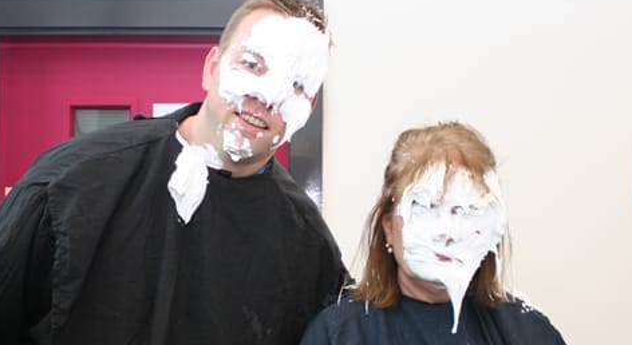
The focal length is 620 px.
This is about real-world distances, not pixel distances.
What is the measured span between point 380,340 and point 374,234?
182 mm

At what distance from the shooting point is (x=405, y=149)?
107 cm

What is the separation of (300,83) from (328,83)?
0.84 metres

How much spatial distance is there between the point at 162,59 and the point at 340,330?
1.27 m

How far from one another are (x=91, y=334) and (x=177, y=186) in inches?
11.0

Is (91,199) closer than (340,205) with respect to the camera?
Yes

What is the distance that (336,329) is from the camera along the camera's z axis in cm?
101

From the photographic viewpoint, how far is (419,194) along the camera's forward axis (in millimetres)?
1005

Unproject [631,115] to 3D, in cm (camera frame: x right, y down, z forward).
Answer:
(95, -17, 197)

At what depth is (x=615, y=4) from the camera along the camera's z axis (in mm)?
1981

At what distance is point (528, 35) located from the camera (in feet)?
6.42

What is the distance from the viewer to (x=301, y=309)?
1.13m

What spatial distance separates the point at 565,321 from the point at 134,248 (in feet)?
4.78

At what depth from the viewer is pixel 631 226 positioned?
195 centimetres

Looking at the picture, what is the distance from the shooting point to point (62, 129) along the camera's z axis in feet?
6.47

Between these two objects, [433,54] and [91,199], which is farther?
[433,54]

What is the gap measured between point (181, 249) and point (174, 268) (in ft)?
0.14

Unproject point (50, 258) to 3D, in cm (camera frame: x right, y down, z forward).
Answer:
(-43, 14, 97)

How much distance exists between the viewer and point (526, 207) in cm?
194

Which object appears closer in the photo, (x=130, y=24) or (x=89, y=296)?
(x=89, y=296)

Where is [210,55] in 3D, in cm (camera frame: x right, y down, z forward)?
(-19, -21, 113)
